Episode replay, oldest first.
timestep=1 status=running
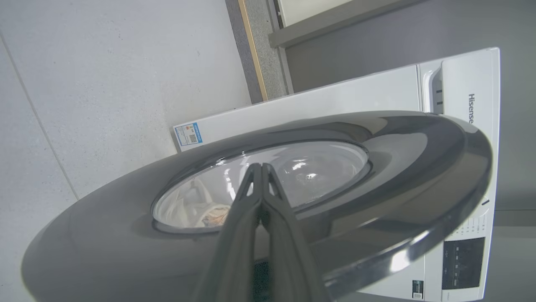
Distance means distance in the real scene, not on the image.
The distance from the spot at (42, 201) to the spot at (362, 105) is 72.7 cm.
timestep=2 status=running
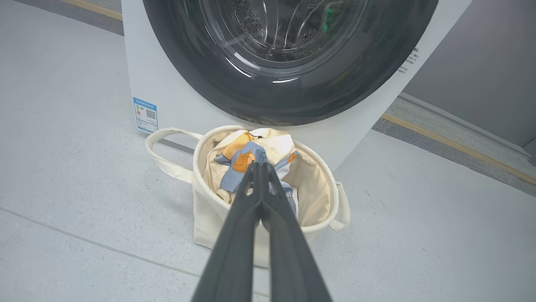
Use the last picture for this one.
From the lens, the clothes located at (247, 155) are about 39.9 cm away.
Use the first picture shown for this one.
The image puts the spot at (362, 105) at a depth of 43.6 cm.
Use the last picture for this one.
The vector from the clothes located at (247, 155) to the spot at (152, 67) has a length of 32.2 cm.
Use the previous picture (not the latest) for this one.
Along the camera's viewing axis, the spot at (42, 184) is 42.8 cm out.
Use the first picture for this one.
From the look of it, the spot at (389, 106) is 42.3 cm from the camera.
